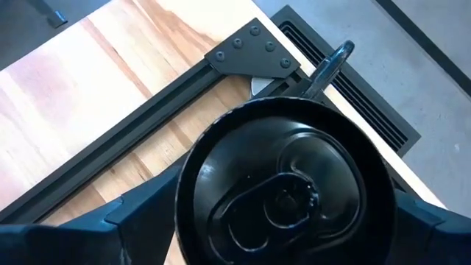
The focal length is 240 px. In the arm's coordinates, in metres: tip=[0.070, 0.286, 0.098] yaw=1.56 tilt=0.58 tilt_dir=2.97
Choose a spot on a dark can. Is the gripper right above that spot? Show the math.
Dark can: pixel (283, 183)
Where the gripper would land: (259, 176)
Gap right in the image ≈ 0.001 m
Gap up in the image ≈ -0.004 m
Image right, in the arm's axes = (cos(yaw), sin(yaw)) = (cos(1.56), sin(1.56)) = (0.011, 1.000)
Image up, in the arm's axes = (-sin(yaw), cos(yaw)) = (-1.000, 0.011)
Move = gap right × image right + gap up × image up = 0.001 × (0.011, 1.000) + (-0.004) × (-1.000, 0.011) = (0.004, 0.001) m
Goal = tip + move = (0.070, 0.286) + (0.004, 0.001) = (0.074, 0.287) m
Length of the move = √(0.004² + 0.001²) = 0.004 m
Lined up (within 0.02 m)? 0.004 < 0.02, so yes
